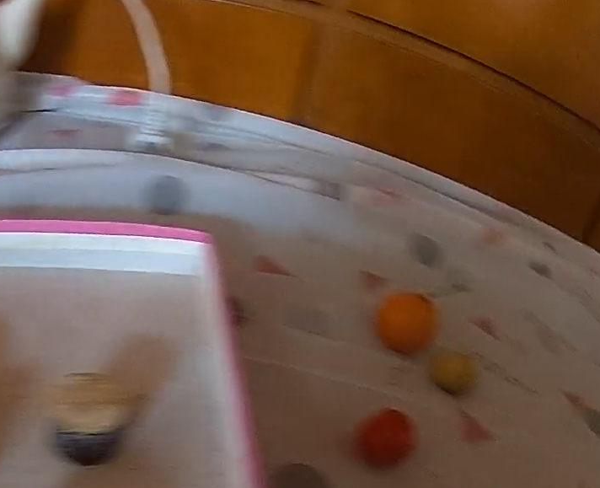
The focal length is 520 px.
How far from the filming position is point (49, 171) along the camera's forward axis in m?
0.350

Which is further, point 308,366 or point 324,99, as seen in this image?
point 324,99

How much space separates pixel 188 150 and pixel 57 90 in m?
0.161

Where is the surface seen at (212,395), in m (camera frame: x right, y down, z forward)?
(-0.041, 0.073, 0.238)

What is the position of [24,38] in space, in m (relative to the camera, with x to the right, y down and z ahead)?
(-0.233, -0.207, 0.408)

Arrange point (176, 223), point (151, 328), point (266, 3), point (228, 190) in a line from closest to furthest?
1. point (151, 328)
2. point (176, 223)
3. point (228, 190)
4. point (266, 3)

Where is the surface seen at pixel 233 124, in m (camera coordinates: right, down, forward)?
(-0.062, -0.124, 0.524)

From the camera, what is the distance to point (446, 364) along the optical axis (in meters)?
0.316

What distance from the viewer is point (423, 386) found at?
312mm

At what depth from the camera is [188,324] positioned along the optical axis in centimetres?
27.5

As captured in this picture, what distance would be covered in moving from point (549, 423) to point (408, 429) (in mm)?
160

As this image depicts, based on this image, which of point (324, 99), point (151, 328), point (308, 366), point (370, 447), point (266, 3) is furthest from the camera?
point (324, 99)

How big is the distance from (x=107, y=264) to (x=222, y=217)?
0.115m

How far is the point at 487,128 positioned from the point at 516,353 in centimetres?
27.6

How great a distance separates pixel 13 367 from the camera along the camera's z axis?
0.705 feet

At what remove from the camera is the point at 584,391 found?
0.388m

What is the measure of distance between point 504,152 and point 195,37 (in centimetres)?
35.7

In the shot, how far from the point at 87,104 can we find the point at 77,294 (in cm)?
30.3

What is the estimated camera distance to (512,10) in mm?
489

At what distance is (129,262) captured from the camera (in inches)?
11.76

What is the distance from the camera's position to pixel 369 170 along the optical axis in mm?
531

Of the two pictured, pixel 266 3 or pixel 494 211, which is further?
pixel 494 211

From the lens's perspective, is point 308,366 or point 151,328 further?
point 308,366
